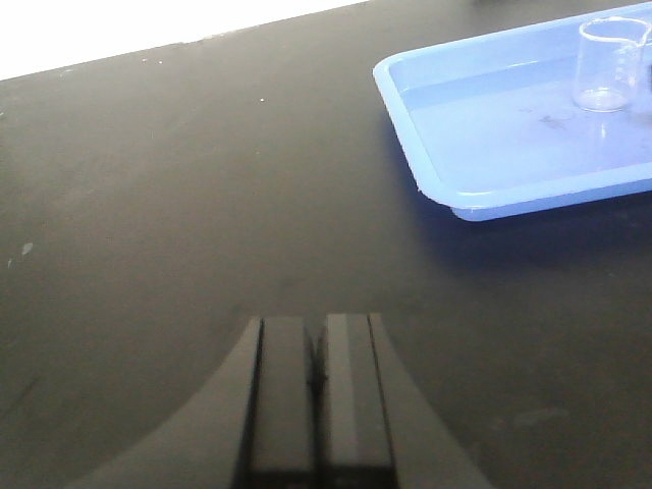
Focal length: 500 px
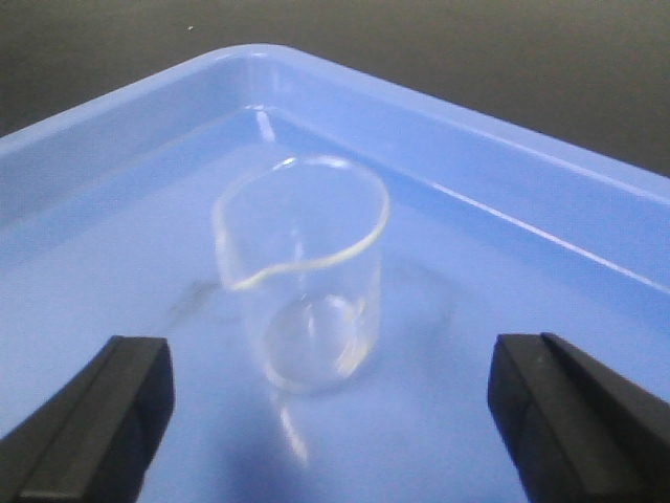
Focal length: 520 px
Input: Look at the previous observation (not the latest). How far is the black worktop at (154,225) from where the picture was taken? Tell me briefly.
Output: Close to 0.390 m.
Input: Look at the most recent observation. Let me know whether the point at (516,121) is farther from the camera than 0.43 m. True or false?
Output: False.
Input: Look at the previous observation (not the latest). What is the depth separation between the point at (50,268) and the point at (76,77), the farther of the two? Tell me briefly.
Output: 0.357 m more distance.
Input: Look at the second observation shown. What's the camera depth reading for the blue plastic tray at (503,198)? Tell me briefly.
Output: Approximately 0.209 m.
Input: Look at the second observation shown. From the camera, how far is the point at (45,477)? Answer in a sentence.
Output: That's 0.067 m.
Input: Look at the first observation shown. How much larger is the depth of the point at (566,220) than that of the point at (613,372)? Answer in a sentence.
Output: My estimate is 0.078 m.
